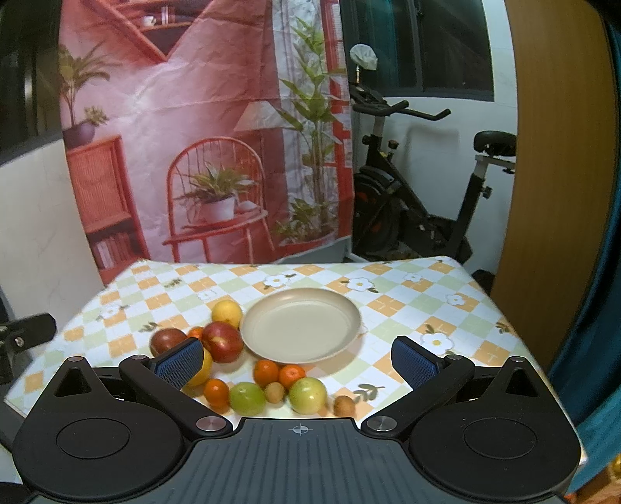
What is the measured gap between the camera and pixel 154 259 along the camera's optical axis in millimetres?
1010

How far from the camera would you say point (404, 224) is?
140.5 centimetres

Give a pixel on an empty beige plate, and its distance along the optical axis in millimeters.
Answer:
[301,325], 489 millimeters

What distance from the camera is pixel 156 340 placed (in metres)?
0.394

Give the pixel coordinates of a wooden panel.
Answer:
(555, 185)

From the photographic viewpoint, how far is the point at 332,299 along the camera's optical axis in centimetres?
52.5

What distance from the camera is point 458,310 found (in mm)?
478

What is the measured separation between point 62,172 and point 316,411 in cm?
130.3

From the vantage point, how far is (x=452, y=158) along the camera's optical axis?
4.169 feet

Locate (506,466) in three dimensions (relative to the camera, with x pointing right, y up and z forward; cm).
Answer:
(4.1, -3.8, 3.5)

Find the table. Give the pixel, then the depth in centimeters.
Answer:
(427, 294), 53.9 centimeters

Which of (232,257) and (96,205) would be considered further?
(232,257)

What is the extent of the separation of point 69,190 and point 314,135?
1133mm

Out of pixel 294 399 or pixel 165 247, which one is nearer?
pixel 294 399

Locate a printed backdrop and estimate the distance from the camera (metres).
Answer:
[202, 135], 0.945 metres

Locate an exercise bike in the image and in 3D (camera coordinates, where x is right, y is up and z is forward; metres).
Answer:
[417,203], at (0.563, 0.318, 1.255)

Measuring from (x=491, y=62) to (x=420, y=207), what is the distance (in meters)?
0.859

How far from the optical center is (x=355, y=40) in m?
1.560

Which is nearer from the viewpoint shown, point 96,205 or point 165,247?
point 96,205

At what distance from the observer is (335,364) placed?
0.408 m

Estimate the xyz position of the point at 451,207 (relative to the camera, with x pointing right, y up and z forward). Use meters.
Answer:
(0.828, 0.340, 1.368)
